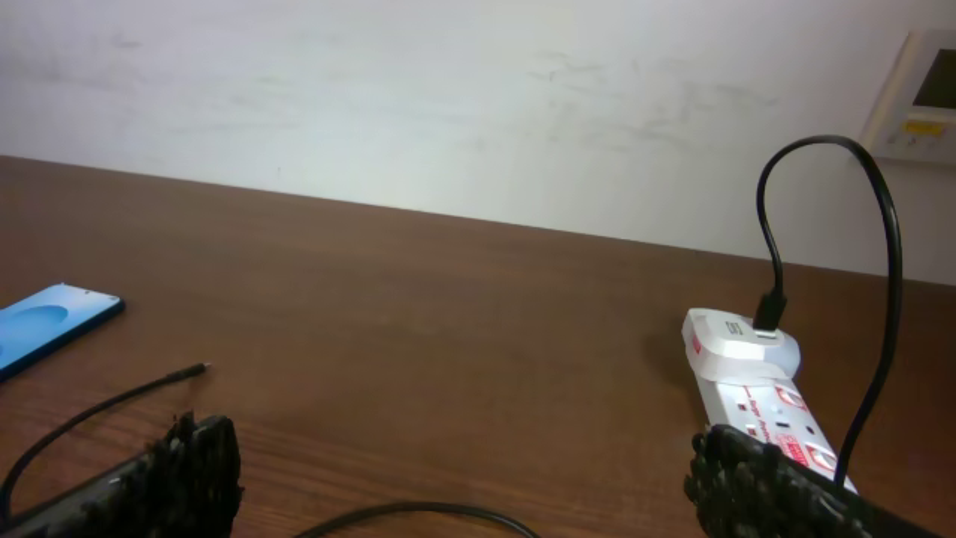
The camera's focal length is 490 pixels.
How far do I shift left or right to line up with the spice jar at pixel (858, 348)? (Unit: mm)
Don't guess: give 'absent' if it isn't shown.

absent

